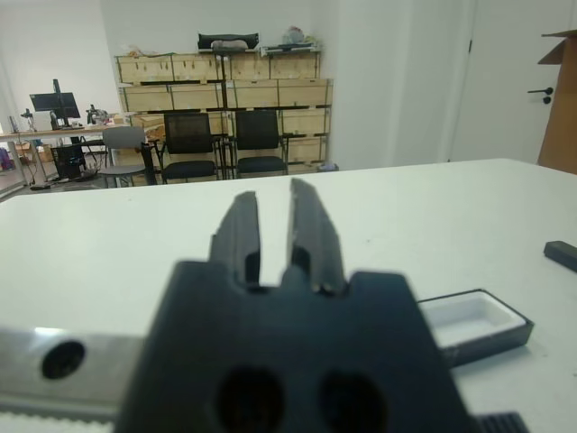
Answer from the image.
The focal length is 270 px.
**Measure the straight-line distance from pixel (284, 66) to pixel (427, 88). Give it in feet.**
about 4.5 feet

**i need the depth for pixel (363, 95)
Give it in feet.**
about 8.1 feet

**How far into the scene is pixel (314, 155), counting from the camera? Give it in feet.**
about 9.3 feet

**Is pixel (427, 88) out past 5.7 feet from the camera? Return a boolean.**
true

